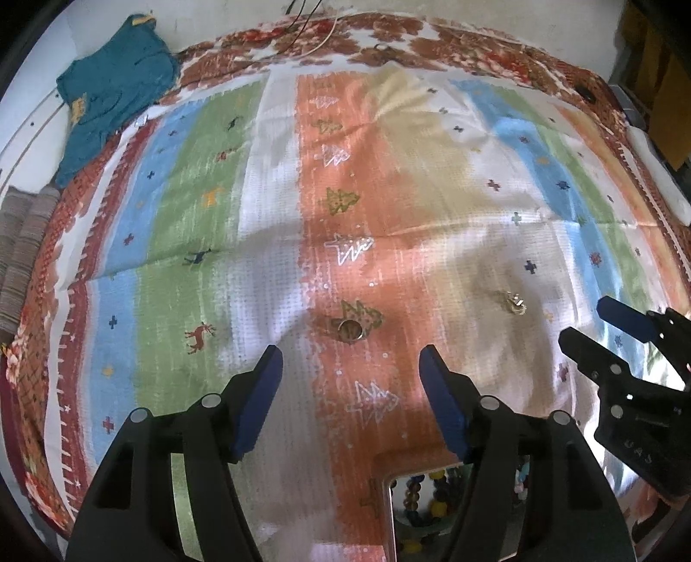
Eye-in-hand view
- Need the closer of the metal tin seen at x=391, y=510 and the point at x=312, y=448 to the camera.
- The metal tin seen at x=391, y=510, I think.
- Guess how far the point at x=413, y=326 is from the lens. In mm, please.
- Somewhere near 216 mm.
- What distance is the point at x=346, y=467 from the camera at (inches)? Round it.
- About 7 in from the camera.
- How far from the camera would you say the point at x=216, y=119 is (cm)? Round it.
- About 33 cm from the camera.
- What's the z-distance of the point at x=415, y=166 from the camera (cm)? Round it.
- It's roughly 28 cm from the lens.
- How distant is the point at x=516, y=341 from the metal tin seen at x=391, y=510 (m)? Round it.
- Straight line: 0.18 m.
